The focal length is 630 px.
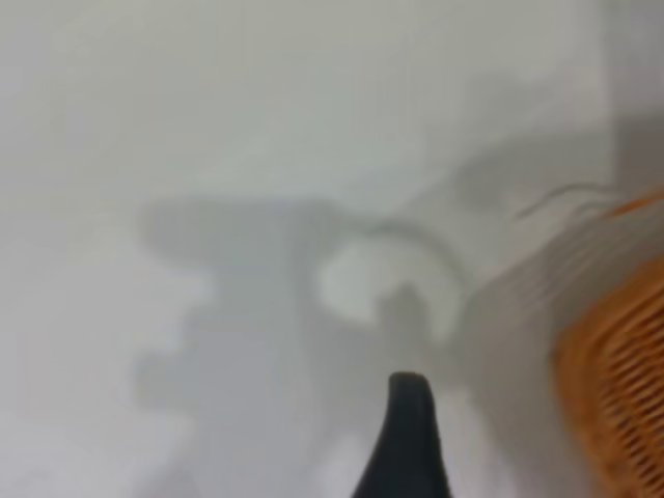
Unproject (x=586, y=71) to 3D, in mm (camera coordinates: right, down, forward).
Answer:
(130, -97, 336)

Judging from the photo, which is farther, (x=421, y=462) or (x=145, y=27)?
(x=145, y=27)

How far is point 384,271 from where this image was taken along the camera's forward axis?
31.7cm

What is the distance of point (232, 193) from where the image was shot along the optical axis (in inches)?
12.24

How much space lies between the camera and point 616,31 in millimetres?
339

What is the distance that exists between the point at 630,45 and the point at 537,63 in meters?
0.05

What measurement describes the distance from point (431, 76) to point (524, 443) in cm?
19.1

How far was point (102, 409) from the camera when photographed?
0.30 m

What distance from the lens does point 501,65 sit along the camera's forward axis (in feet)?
1.09

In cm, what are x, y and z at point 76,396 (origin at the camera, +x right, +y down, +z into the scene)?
(-12.2, 6.6, 29.9)

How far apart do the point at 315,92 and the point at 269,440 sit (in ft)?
0.57

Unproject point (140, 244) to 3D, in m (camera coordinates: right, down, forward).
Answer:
(-0.094, -0.006, 0.304)

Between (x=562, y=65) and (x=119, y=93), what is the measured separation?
0.22 m

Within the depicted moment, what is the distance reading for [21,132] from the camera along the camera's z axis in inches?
11.80

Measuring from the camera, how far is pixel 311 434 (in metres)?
0.31

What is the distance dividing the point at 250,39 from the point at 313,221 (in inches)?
3.75

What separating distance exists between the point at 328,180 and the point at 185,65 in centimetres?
8.8

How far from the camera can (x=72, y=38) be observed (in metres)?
0.31

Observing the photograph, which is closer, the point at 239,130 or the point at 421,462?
the point at 421,462

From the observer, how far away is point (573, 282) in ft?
1.08
